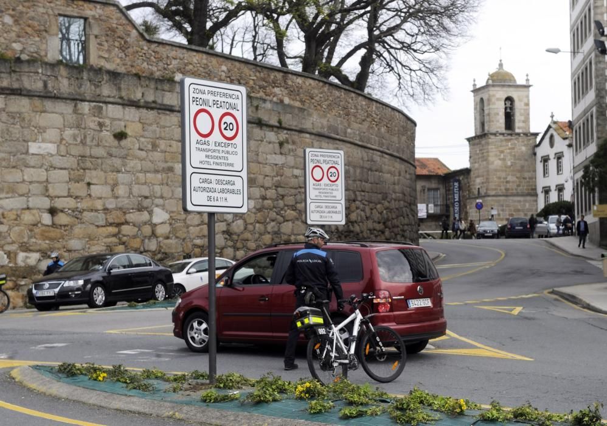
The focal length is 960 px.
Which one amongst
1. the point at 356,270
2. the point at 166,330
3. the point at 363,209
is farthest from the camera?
the point at 363,209

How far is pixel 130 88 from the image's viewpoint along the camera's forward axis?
1064 inches

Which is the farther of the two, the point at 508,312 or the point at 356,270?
the point at 508,312

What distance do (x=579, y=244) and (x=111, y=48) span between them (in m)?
29.1

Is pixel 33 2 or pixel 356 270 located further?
pixel 33 2

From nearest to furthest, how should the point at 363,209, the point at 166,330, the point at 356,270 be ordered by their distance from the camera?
the point at 356,270 → the point at 166,330 → the point at 363,209

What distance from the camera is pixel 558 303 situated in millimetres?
22141

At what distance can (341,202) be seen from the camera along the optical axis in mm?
18938

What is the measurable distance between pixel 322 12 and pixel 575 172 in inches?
1248

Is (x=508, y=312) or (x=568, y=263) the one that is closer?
(x=508, y=312)

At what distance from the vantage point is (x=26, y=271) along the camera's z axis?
24.8 metres

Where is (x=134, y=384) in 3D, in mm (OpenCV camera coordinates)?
(-1590, 1619, 9023)

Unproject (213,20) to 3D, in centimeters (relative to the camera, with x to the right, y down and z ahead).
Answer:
(-410, -879, 4375)

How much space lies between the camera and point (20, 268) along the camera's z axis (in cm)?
2473

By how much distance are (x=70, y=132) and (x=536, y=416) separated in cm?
2078

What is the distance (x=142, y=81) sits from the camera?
2731 cm

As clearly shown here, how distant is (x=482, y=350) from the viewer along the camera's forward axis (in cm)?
1342

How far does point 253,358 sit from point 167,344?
226 centimetres

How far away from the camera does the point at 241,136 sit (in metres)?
9.27

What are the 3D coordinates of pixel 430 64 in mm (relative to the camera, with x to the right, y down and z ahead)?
(5773, -6770, 43594)

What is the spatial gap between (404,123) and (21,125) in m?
20.5

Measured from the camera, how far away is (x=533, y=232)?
69375 mm

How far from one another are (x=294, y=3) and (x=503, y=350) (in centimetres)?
2631
